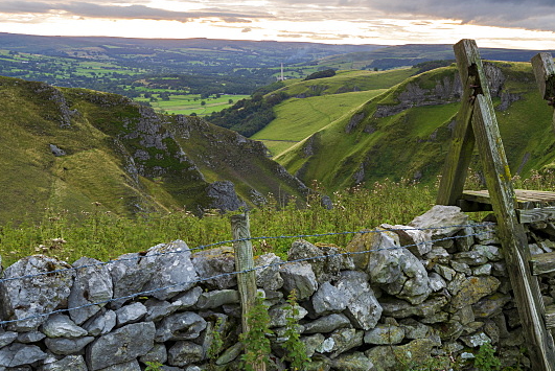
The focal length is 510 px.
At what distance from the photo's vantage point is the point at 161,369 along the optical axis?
14.3ft

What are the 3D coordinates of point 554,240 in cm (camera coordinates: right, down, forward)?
(358, 73, 609)

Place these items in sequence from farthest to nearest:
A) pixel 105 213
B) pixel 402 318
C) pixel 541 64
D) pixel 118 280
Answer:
pixel 105 213 → pixel 541 64 → pixel 402 318 → pixel 118 280

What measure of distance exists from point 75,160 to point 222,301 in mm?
76687

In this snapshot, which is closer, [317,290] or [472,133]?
[317,290]

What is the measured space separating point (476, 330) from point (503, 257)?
2.93 ft

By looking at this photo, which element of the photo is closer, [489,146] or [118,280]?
[118,280]

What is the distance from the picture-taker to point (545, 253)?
5.60 metres

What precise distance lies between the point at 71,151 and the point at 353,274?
82496 mm

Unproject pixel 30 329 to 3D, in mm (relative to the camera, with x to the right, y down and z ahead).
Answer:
(-1794, 1072, 4217)

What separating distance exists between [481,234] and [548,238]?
1.19m

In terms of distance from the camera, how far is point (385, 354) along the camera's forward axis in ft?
17.0

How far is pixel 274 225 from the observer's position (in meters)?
6.81

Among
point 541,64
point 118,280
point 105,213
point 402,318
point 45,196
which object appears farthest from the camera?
point 45,196

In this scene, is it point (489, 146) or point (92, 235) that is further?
point (92, 235)

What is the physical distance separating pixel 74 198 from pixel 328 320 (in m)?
61.2

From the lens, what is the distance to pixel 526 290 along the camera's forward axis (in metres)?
5.20

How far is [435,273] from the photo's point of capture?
17.8 ft

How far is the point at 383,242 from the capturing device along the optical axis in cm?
522

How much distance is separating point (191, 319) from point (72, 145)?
84.6 metres

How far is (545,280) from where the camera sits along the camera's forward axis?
6.02m

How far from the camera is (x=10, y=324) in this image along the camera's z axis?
417 centimetres

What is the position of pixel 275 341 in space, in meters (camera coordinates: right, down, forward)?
(0.01, 1.45, 4.86)
